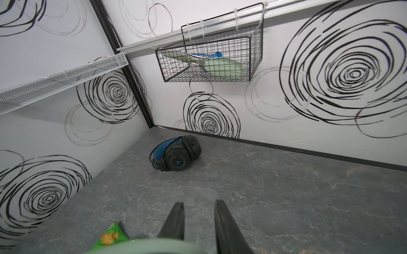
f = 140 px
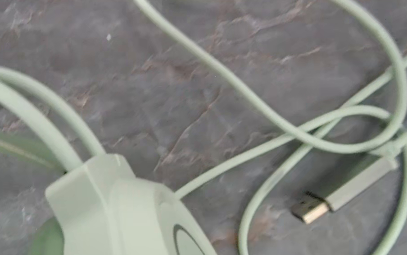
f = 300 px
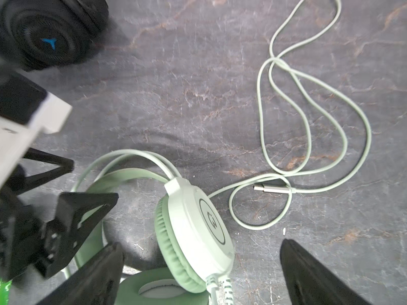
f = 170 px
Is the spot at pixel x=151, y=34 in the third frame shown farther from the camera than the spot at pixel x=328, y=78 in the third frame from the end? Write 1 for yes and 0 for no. 0
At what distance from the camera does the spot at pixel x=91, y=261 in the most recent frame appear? About 0.075 m.
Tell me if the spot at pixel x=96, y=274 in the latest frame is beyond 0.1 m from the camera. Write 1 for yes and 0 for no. 0
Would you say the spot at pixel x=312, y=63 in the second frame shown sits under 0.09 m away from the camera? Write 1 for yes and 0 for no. 0
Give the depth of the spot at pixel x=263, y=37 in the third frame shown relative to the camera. About 0.281 m.
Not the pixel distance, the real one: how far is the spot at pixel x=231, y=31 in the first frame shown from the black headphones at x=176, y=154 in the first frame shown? About 0.410 m.
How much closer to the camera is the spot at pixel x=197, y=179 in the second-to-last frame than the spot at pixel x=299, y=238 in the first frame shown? 0.161 m.
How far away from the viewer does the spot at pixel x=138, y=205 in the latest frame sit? About 0.255 m.
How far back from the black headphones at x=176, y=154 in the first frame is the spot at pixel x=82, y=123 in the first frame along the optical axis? About 0.130 m.
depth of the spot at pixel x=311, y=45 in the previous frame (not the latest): About 0.181 m.
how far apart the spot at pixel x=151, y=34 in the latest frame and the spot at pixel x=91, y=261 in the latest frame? About 0.330 m.
